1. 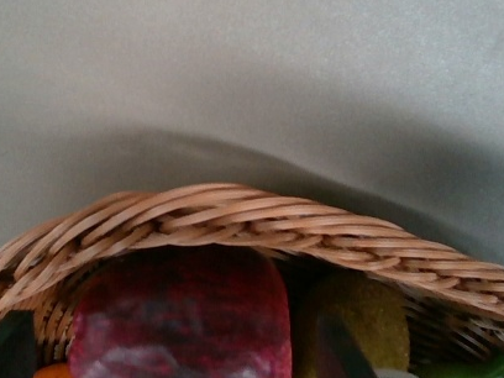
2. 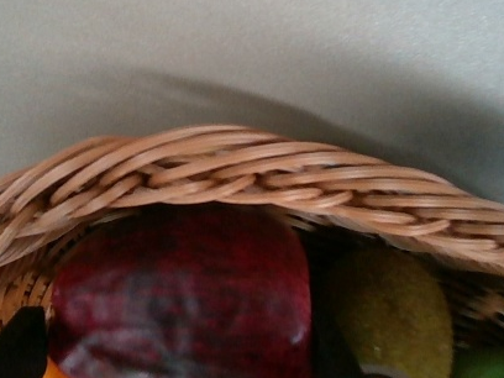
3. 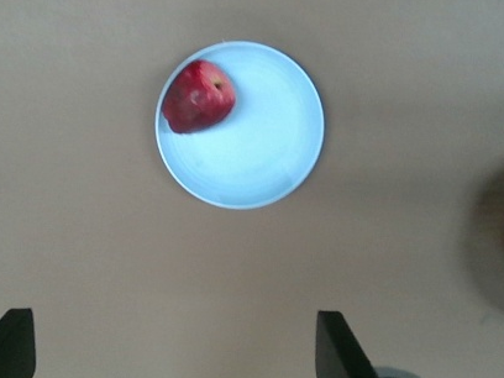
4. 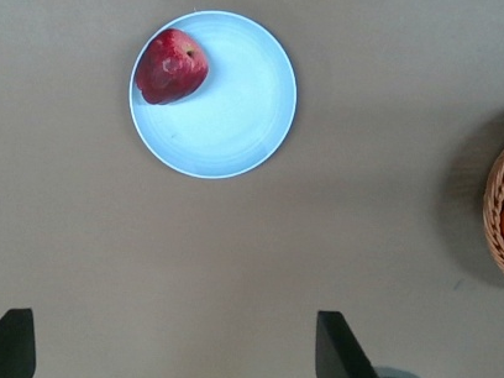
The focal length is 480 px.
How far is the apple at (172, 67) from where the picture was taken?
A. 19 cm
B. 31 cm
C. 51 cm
C. 51 cm
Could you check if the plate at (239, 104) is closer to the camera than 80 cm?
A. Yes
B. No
A. Yes
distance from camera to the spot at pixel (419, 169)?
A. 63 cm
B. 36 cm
A. 63 cm
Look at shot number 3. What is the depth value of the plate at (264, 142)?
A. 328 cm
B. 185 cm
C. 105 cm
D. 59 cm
D. 59 cm
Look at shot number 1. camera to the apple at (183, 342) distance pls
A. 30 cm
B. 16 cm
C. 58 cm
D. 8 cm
B. 16 cm
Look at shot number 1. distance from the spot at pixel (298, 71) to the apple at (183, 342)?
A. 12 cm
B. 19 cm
A. 12 cm
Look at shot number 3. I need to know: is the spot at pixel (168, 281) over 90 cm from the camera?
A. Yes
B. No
B. No
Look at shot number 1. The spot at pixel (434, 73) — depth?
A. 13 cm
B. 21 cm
B. 21 cm
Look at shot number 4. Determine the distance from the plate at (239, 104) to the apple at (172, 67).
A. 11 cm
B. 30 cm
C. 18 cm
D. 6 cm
A. 11 cm
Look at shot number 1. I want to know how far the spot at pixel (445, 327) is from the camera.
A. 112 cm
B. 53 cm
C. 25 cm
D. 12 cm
C. 25 cm
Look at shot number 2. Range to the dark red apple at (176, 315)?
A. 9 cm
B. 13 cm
B. 13 cm
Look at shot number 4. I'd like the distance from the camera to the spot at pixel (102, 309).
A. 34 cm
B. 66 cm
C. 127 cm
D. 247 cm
B. 66 cm
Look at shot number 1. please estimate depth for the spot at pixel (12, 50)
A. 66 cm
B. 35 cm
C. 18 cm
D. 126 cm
C. 18 cm
